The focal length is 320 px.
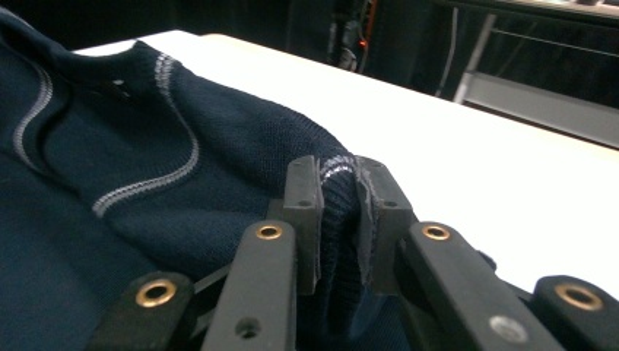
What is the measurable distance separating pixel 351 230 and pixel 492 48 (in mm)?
1814

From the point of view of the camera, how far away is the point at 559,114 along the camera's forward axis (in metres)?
1.46

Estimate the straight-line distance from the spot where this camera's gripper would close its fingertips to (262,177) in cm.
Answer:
3.8

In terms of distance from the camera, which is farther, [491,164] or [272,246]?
[491,164]

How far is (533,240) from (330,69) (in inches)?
15.01

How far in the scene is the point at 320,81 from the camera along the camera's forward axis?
478mm

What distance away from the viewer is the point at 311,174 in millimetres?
93

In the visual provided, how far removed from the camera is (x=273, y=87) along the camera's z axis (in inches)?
17.58

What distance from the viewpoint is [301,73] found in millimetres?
496

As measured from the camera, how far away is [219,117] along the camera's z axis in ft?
0.49

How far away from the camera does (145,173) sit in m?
0.15

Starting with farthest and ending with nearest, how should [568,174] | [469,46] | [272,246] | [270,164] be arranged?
[469,46]
[568,174]
[270,164]
[272,246]

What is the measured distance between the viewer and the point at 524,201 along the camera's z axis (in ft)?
0.95

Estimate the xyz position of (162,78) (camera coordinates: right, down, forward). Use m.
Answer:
(-0.073, -0.048, 0.158)

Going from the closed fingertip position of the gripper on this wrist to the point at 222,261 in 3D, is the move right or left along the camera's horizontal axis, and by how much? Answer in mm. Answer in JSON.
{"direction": "left", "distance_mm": 40}

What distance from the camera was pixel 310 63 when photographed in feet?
1.76

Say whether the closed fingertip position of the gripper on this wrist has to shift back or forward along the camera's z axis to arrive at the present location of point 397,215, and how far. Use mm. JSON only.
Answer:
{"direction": "back", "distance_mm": 36}

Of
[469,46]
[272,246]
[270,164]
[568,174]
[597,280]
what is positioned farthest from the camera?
[469,46]

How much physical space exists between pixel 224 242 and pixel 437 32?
1.78m

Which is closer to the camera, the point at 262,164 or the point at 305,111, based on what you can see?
the point at 262,164

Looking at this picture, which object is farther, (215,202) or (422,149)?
(422,149)

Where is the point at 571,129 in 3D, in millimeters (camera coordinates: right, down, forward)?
(1221, -212, 1464)

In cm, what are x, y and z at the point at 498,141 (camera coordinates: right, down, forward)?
(22.5, -4.0, 37.5)

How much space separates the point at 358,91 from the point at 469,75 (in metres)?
1.37

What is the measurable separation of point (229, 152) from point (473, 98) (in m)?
1.74

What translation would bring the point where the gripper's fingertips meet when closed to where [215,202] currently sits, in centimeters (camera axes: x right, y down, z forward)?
(-5.0, 0.5, 2.6)

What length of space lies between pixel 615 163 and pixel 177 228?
46.2 centimetres
